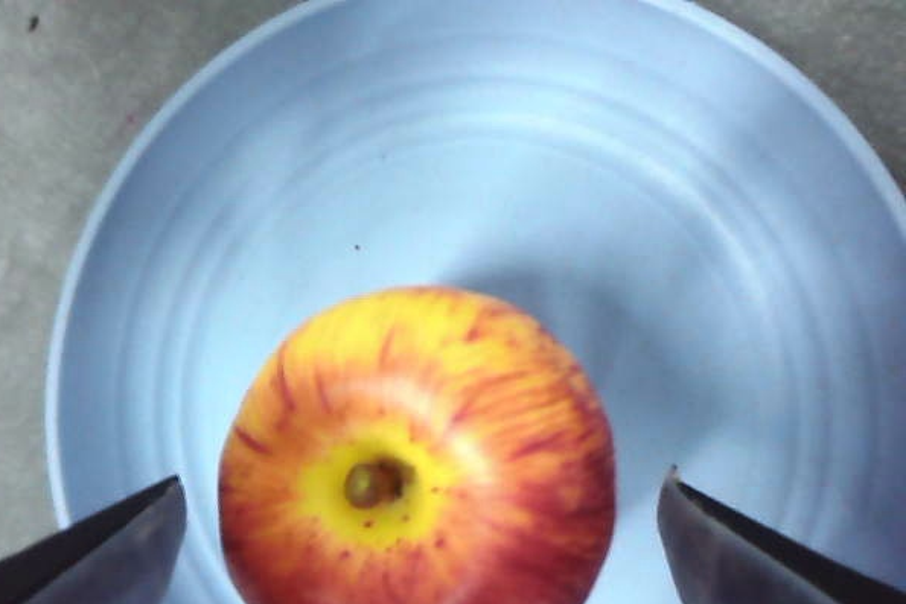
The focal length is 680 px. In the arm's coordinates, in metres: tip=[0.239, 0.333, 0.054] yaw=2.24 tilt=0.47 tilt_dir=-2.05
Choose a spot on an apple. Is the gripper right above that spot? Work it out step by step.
Apple: at (416, 467)
Spot straight below the gripper: (430, 495)
Error right in the picture ≈ 0.003 m
Error up in the picture ≈ 0.008 m
Picture right, in the arm's axes = (cos(yaw), sin(yaw)) = (cos(2.24), sin(2.24)) = (-0.620, 0.784)
Picture up, in the arm's axes = (-sin(yaw), cos(yaw)) = (-0.784, -0.620)
Move = error right * picture right + error up * picture up = 0.003 * (-0.620, 0.784) + 0.008 * (-0.784, -0.620) = (-0.008, -0.003) m
New position = tip + move = (0.239, 0.333) + (-0.008, -0.003) = (0.231, 0.330) m
Length of the move = sqrt((-0.008)^2 + (-0.003)^2) = 0.009 m
Lined up (within 0.02 m)? 0.009 < 0.02, so yes
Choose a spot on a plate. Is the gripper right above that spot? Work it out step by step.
Plate: at (609, 166)
Spot straight below the gripper: (430, 495)
Error right in the picture ≈ 0.035 m
Error up in the picture ≈ 0.072 m
Picture right, in the arm's axes = (cos(yaw), sin(yaw)) = (cos(2.24), sin(2.24)) = (-0.620, 0.784)
Picture up, in the arm's axes = (-sin(yaw), cos(yaw)) = (-0.784, -0.620)
Move = error right * picture right + error up * picture up = 0.035 * (-0.620, 0.784) + 0.072 * (-0.784, -0.620) = (-0.078, -0.017) m
New position = tip + move = (0.239, 0.333) + (-0.078, -0.017) = (0.161, 0.316) m
Length of the move = sqrt((-0.078)^2 + (-0.017)^2) = 0.080 m
Lined up (within 0.02 m)? 0.080 >= 0.02, so no
